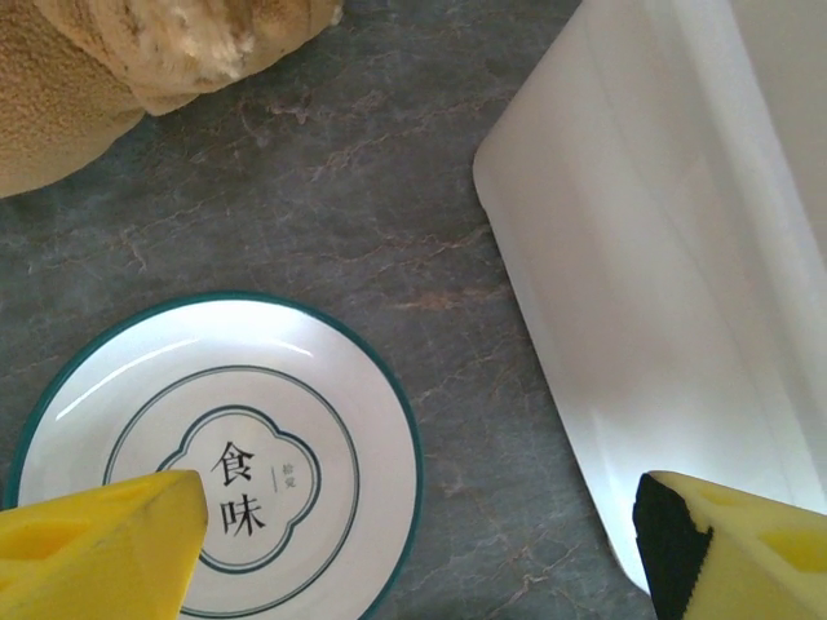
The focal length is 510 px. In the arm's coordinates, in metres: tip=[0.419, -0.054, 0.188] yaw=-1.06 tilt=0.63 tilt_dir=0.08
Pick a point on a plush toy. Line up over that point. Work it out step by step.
Plush toy: pixel (87, 65)
Going straight down, the gripper lands at: (322, 417)
Error right in the picture ≈ -0.091 m
Error up in the picture ≈ 0.132 m
Picture right, in the arm's axes = (cos(yaw), sin(yaw)) = (cos(-1.06), sin(-1.06)) = (0.489, -0.872)
Picture up, in the arm's axes = (-sin(yaw), cos(yaw)) = (0.872, 0.489)
Move = error right · picture right + error up · picture up = -0.091 · (0.489, -0.872) + 0.132 · (0.872, 0.489) = (0.071, 0.144) m
New position = tip + move = (0.419, -0.054) + (0.071, 0.144) = (0.490, 0.090) m
Length of the move = √(0.071² + 0.144²) = 0.161 m
Lined up before the move (within 0.02 m)? 0.161 ≥ 0.02, so no
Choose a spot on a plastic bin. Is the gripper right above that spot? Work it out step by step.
Plastic bin: pixel (650, 175)
Going straight down, the gripper lands at: (322, 417)
Error right in the picture ≈ 0.092 m
Error up in the picture ≈ 0.086 m
Picture right, in the arm's axes = (cos(yaw), sin(yaw)) = (cos(-1.06), sin(-1.06)) = (0.489, -0.872)
Picture up, in the arm's axes = (-sin(yaw), cos(yaw)) = (0.872, 0.489)
Move = error right · picture right + error up · picture up = 0.092 · (0.489, -0.872) + 0.086 · (0.872, 0.489) = (0.120, -0.038) m
New position = tip + move = (0.419, -0.054) + (0.120, -0.038) = (0.539, -0.092) m
Length of the move = √(0.120² + (-0.038)²) = 0.126 m
Lined up (within 0.02 m)? 0.126 ≥ 0.02, so no
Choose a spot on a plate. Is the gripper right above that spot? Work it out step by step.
Plate: pixel (253, 393)
Going straight down, the gripper lands at: (322, 417)
Error right in the picture ≈ -0.034 m
Error up in the picture ≈ 0.013 m
Picture right, in the arm's axes = (cos(yaw), sin(yaw)) = (cos(-1.06), sin(-1.06)) = (0.489, -0.872)
Picture up, in the arm's axes = (-sin(yaw), cos(yaw)) = (0.872, 0.489)
Move = error right · picture right + error up · picture up = -0.034 · (0.489, -0.872) + 0.013 · (0.872, 0.489) = (-0.005, 0.036) m
New position = tip + move = (0.419, -0.054) + (-0.005, 0.036) = (0.414, -0.018) m
Length of the move = √((-0.005)² + 0.036²) = 0.036 m
Lined up (within 0.02 m)? 0.036 ≥ 0.02, so no
